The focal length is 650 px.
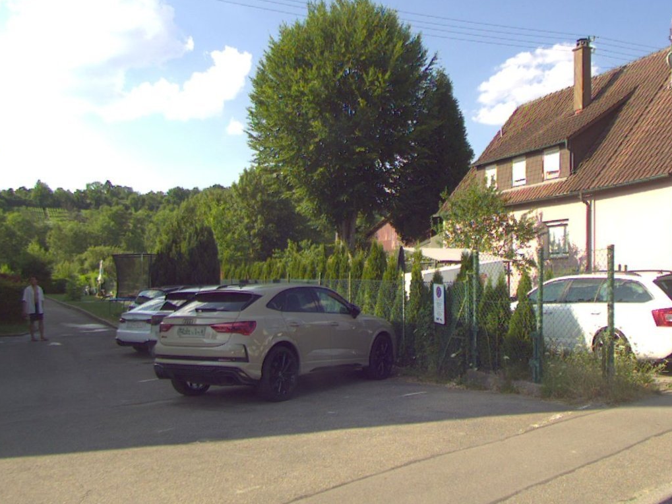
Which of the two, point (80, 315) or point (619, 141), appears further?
point (80, 315)

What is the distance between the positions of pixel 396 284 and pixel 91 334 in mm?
11516

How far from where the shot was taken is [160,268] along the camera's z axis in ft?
69.6

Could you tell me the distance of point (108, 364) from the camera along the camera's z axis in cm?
1356

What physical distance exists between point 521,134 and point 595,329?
2008 centimetres

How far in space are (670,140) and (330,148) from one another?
2228 centimetres

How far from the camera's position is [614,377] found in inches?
287

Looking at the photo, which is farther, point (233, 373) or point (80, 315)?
point (80, 315)

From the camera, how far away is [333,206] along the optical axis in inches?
1527

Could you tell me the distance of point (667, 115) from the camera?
21445mm

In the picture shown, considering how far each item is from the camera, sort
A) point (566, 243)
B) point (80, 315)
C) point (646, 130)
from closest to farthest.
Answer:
point (646, 130), point (566, 243), point (80, 315)

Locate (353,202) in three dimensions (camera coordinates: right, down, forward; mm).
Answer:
(1016, -2839, 39037)

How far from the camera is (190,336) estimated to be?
333 inches

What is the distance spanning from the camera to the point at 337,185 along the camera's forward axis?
128 ft

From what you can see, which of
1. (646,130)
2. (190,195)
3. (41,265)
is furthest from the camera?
(190,195)

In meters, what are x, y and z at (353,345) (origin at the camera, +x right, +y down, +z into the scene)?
(0.27, 1.38, 10.00)

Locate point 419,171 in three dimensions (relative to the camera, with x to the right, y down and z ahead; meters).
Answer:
(5.49, -5.09, 43.58)

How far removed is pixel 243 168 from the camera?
7197cm

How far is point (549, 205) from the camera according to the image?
24.2 meters

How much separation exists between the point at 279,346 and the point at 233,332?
73 centimetres

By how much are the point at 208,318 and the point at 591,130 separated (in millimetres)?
19454

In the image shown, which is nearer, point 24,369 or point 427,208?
point 24,369

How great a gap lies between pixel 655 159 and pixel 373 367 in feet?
45.1
